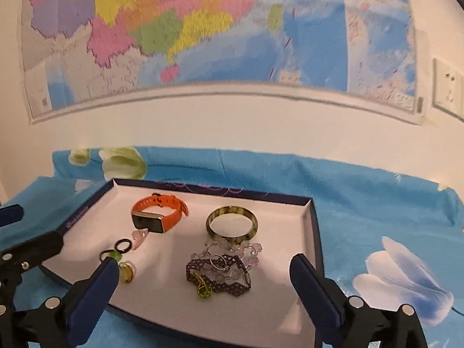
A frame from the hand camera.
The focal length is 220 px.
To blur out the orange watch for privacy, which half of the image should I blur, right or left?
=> left
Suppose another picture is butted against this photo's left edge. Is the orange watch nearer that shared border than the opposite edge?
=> yes
